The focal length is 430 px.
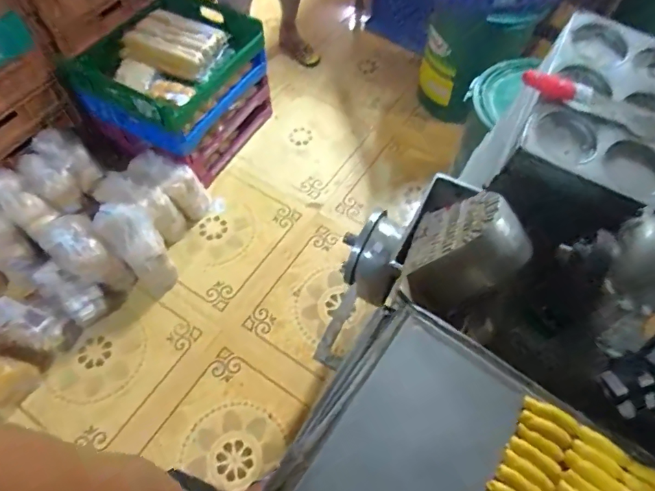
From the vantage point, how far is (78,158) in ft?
4.932

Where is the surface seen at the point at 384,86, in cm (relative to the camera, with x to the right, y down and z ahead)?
(26.6, -74.4, 202.9)

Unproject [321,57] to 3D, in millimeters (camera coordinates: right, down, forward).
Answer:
(-30, -906, 2093)

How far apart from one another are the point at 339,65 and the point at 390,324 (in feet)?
5.854

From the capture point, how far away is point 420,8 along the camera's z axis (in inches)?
81.05

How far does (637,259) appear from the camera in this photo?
583mm

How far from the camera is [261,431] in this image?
1303 millimetres

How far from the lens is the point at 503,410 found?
0.602 meters

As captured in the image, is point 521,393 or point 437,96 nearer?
point 521,393

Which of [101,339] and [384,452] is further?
[101,339]

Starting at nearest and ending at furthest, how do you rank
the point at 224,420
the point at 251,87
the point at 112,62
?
the point at 224,420 → the point at 112,62 → the point at 251,87

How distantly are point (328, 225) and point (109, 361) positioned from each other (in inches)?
34.39

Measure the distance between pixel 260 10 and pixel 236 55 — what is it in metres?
0.536

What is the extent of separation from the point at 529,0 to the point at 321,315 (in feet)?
4.370

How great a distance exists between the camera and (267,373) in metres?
1.403

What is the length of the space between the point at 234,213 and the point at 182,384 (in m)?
0.659

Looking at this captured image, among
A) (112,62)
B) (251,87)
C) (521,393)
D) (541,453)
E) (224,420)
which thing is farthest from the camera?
(251,87)

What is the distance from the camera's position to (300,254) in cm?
160.1

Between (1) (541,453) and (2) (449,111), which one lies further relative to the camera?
(2) (449,111)

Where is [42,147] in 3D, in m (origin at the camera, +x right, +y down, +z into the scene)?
(-0.963, -0.330, 1.469)

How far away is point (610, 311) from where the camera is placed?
22.73 inches

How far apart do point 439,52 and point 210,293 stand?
4.449 ft

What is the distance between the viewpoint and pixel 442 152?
1.718 meters
